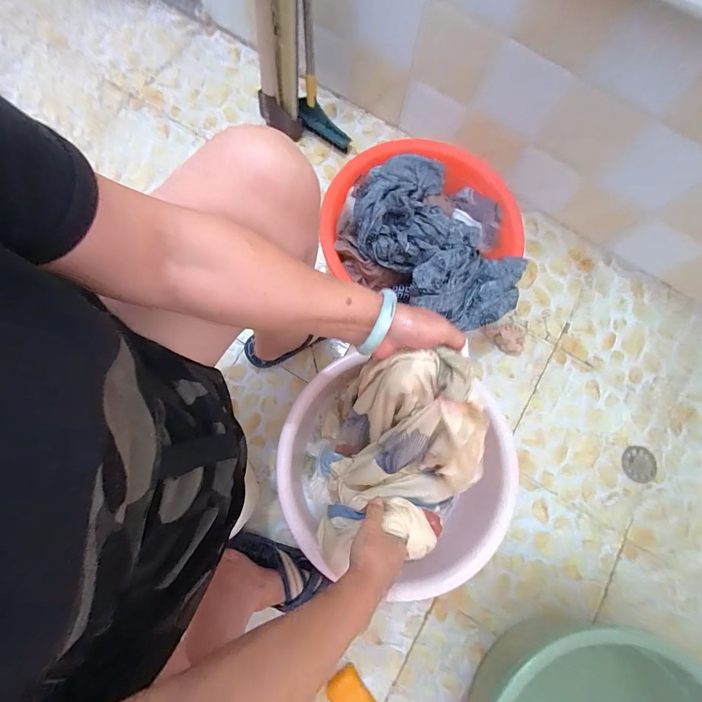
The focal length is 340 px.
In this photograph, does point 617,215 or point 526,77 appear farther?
point 617,215

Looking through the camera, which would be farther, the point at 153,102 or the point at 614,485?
the point at 153,102

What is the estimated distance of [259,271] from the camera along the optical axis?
284mm

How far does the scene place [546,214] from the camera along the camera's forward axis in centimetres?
80.7

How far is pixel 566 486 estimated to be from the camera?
0.696 m

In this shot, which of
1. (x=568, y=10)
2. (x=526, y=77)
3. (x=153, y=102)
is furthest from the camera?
(x=153, y=102)

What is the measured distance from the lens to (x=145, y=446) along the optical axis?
0.268 m

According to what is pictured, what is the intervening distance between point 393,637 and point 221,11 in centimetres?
137.8

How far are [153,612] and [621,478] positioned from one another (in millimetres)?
842

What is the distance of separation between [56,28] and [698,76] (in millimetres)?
1281

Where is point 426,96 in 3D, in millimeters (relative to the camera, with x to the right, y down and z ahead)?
(164, -551, 730)

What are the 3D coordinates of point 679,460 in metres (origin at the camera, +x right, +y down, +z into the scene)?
(0.692, 0.231, 0.710)

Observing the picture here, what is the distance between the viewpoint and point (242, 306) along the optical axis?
0.960ft

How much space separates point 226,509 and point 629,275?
98.5cm

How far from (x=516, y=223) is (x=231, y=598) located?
868 mm

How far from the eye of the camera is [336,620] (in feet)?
1.050

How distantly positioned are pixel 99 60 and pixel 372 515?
3.715 feet

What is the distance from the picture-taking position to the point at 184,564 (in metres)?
0.371

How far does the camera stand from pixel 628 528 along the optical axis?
67.5 centimetres

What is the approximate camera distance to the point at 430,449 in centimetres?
43.0

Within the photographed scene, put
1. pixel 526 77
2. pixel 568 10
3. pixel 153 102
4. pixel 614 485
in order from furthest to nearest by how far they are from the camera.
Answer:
pixel 153 102
pixel 614 485
pixel 526 77
pixel 568 10

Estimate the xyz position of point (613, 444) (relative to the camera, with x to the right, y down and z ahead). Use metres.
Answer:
(0.556, 0.198, 0.715)
